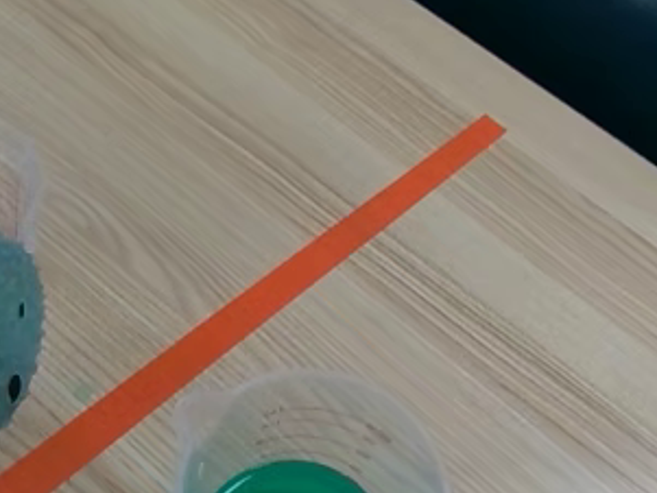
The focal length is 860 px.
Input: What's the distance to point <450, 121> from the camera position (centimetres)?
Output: 55.7 cm.
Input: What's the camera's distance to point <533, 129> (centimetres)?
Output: 56.6 cm.
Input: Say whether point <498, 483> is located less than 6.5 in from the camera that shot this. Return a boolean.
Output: False
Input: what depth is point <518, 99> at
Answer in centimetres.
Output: 58.5 cm.
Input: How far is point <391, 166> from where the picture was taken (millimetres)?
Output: 518 mm.
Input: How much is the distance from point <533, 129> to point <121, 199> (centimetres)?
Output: 27.0 cm.
